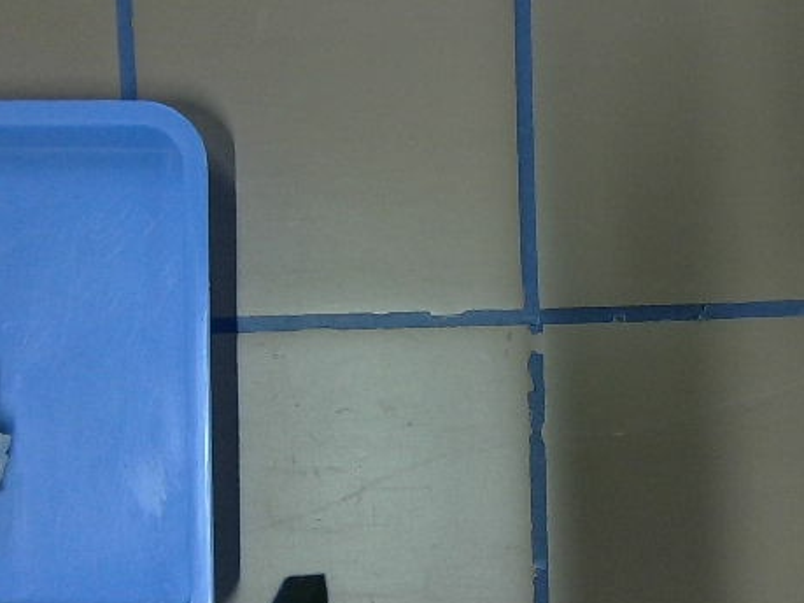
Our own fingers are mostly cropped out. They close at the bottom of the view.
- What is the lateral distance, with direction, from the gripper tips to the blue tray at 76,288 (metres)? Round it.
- left: 0.28m
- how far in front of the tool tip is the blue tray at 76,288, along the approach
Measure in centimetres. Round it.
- 34cm
